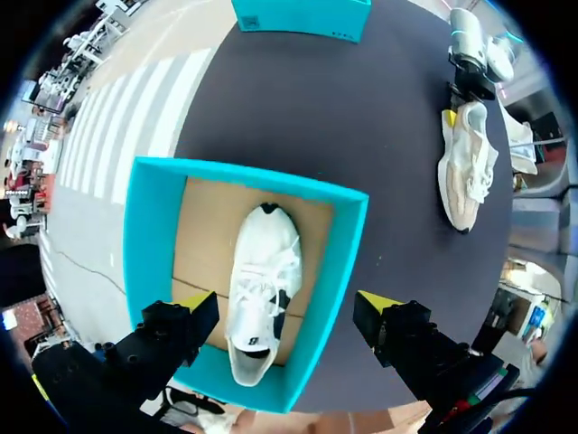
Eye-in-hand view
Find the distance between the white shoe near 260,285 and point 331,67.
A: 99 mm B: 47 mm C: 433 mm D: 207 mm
C
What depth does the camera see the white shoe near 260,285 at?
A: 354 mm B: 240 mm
B
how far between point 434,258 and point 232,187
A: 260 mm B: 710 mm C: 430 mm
C
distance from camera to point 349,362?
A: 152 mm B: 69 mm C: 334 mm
C
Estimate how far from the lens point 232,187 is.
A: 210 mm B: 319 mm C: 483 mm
B
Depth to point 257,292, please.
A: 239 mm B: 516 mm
A
